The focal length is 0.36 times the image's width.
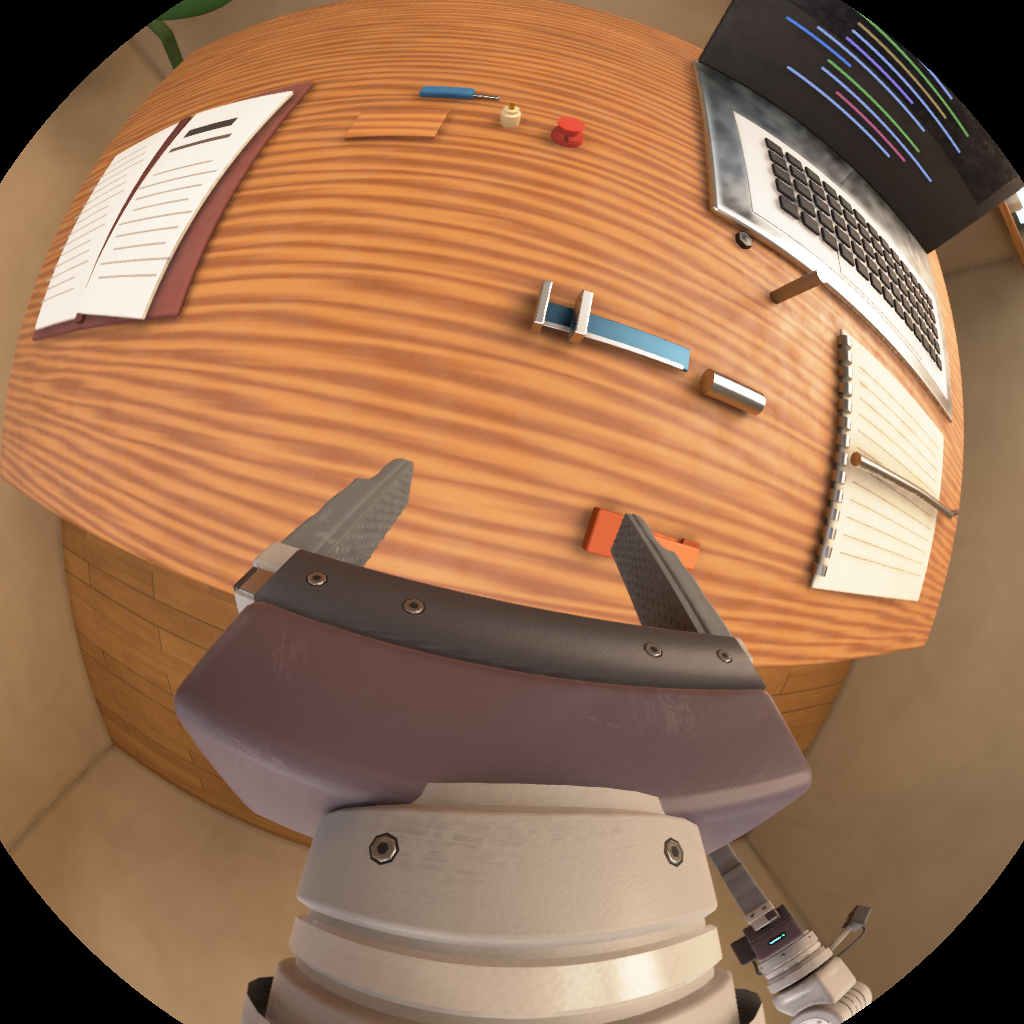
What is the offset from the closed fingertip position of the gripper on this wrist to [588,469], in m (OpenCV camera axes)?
(0.074, -0.041, 0.175)

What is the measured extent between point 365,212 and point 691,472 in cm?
48.0

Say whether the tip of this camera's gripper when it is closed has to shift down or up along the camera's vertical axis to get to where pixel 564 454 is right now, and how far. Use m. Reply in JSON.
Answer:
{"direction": "up", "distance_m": 0.055}

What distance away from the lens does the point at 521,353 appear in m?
0.340

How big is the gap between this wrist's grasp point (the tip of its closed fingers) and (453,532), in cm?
18.2

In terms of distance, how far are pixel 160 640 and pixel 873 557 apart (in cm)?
235.2

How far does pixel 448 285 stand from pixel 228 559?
0.389 m

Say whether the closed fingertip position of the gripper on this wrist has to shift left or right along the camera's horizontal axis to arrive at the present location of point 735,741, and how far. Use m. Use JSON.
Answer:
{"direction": "right", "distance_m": 0.038}

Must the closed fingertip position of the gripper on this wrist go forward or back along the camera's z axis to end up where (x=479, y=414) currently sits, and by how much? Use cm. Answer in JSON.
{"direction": "forward", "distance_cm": 15.8}

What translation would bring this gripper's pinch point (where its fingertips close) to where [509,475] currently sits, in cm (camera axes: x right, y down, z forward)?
(-0.5, -3.3, 16.8)

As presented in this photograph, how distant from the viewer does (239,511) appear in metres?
0.329

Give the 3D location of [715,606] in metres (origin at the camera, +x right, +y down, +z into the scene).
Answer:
(0.254, 0.118, 0.399)

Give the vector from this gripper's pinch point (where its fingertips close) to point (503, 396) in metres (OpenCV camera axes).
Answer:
(-0.011, -0.110, 0.158)

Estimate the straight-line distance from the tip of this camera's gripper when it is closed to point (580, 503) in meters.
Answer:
0.191

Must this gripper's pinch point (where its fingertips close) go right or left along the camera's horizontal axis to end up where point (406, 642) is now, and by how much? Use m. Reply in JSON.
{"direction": "left", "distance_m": 0.020}

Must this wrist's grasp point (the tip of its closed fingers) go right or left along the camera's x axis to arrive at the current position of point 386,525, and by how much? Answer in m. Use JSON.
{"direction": "left", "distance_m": 0.056}

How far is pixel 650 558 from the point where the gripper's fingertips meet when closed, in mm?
72

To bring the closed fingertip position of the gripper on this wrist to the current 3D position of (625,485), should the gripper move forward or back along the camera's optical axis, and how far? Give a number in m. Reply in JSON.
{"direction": "forward", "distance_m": 0.181}

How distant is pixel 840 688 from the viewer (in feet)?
4.794

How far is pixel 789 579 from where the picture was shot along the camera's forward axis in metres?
0.410
